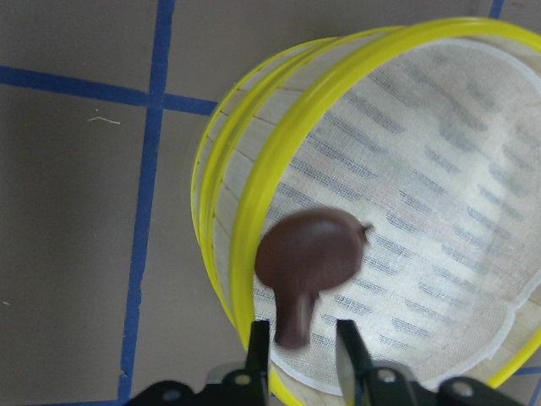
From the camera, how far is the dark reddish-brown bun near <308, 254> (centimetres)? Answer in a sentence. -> The camera sees the dark reddish-brown bun near <308, 254> at a depth of 16 cm.
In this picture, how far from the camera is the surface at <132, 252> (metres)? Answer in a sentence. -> The camera sees the surface at <132, 252> at a depth of 0.28 m.
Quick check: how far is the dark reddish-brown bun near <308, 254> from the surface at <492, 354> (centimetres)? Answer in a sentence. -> As the crow flies, the dark reddish-brown bun near <308, 254> to the surface at <492, 354> is 18 cm.
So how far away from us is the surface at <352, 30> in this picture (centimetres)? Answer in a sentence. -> The surface at <352, 30> has a depth from the camera of 28 cm.
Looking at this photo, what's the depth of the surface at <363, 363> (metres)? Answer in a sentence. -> The distance between the lens and the surface at <363, 363> is 0.12 m.
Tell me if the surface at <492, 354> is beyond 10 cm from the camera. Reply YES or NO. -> YES
